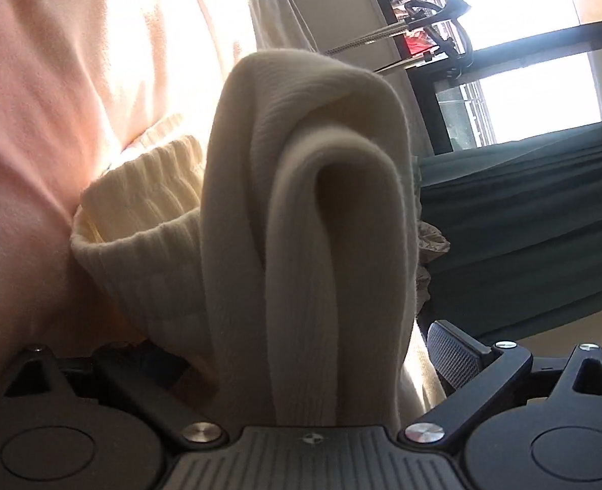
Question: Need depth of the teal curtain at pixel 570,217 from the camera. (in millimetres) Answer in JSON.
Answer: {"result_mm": 1600}

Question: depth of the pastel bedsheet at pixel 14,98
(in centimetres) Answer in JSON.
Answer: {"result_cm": 9.1}

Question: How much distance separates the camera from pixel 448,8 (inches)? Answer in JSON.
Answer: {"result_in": 42.1}

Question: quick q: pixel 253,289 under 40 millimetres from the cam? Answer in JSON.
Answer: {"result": false}

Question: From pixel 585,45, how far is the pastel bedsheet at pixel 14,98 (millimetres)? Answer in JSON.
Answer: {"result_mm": 2210}

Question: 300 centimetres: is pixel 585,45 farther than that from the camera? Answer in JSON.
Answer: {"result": false}

